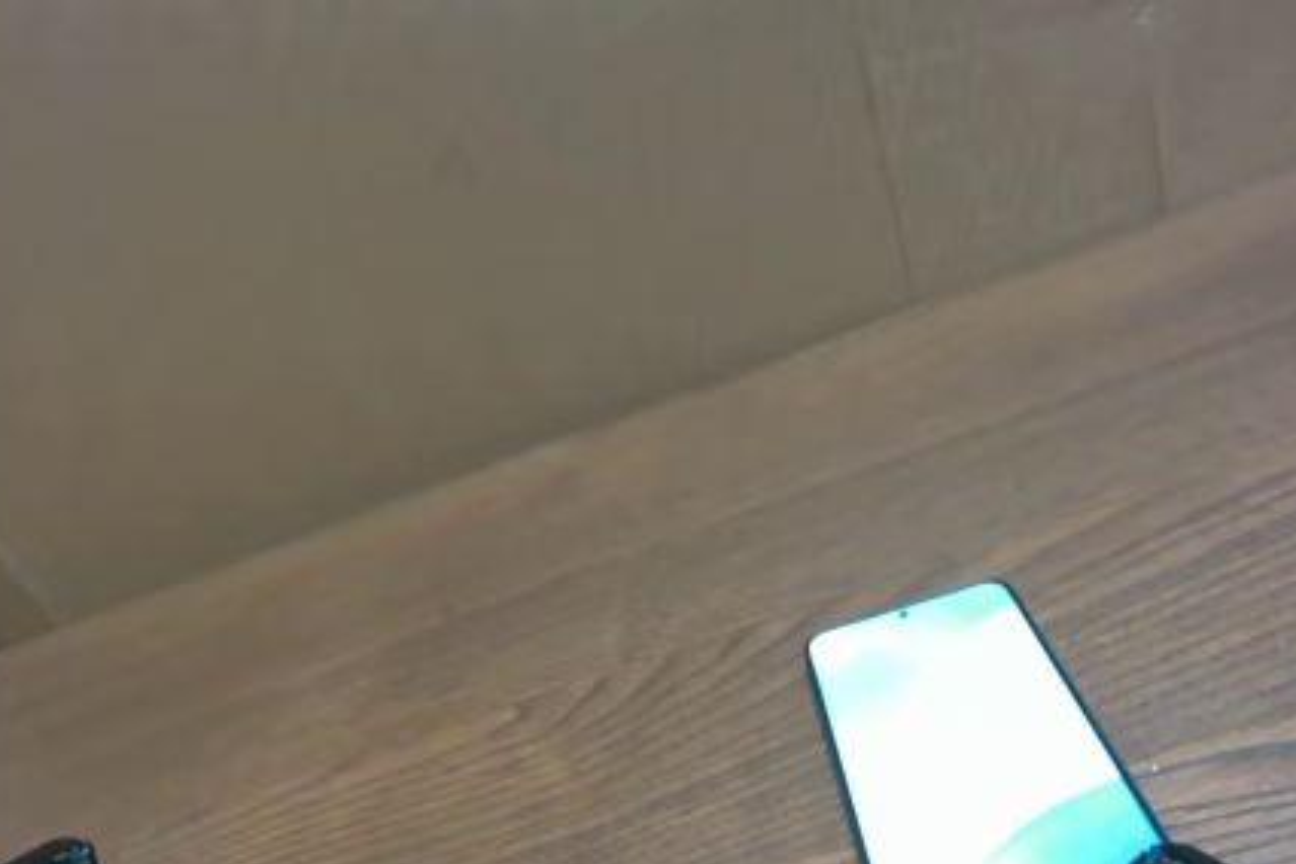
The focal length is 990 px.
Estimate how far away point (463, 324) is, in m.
0.611
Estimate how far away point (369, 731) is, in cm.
44.0
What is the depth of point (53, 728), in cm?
56.2
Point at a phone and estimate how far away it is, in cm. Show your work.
Position in the image: (1002, 819)
Opposite edges: (862, 847), (1122, 774)
Size in the image = √((1122 - 862)² + (847 - 774)²) = 270 px
Physical size ≈ 7.3 cm
Distance from the camera = focal length · physical size / size in the image = 990 · 7.3 / 270 = 26.8 cm
